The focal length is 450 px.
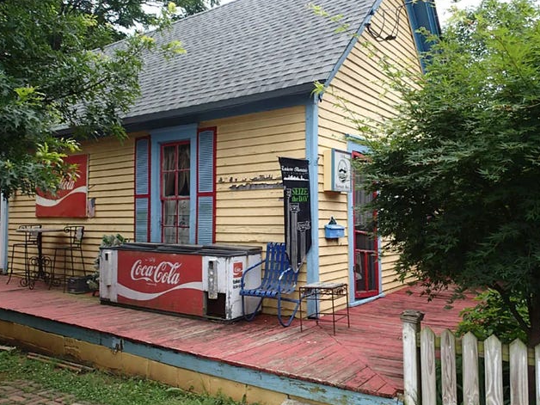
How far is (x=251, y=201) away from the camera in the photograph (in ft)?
20.9

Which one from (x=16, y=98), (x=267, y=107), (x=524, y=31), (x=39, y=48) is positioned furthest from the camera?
(x=267, y=107)

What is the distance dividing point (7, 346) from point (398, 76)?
20.0ft

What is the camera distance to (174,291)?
240 inches

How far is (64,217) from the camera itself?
9.08 metres

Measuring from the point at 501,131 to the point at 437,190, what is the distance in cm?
55

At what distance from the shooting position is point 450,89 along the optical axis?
118 inches

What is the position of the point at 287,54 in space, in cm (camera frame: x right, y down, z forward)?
(26, -216, 670)

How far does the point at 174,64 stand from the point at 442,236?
7.21 meters

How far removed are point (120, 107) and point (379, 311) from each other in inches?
180

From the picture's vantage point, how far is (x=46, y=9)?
484cm

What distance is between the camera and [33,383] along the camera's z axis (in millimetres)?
4758

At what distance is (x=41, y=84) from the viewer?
4.87 meters

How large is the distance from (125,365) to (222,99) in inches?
143

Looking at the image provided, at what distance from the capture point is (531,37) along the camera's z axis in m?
2.52

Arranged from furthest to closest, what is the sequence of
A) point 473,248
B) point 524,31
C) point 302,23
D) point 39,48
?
1. point 302,23
2. point 39,48
3. point 473,248
4. point 524,31

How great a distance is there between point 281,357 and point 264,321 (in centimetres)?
164

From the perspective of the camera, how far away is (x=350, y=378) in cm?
355

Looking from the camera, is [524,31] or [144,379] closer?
[524,31]

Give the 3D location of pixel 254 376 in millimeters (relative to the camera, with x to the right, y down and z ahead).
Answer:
(-131, 1505, 3902)

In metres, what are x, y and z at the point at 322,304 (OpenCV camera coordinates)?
(0.69, 1.33, 5.89)

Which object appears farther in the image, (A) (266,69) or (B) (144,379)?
(A) (266,69)

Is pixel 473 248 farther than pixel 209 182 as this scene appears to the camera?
No
